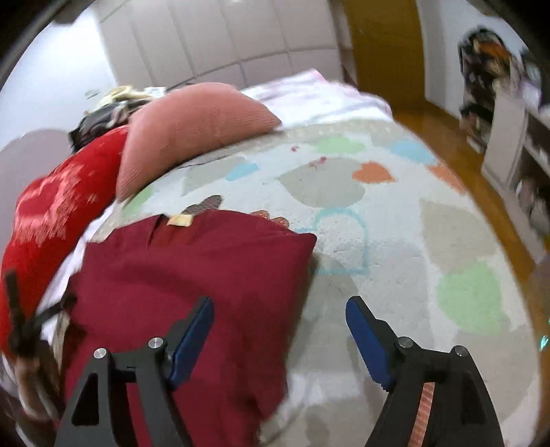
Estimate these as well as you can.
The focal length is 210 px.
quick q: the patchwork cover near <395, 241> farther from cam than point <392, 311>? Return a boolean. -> true
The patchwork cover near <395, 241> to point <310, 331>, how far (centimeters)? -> 12.6 cm
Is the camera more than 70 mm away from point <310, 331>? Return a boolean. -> true
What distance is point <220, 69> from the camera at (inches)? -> 53.3 in
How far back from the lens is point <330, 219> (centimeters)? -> 23.5 cm
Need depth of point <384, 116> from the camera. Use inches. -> 16.8 in
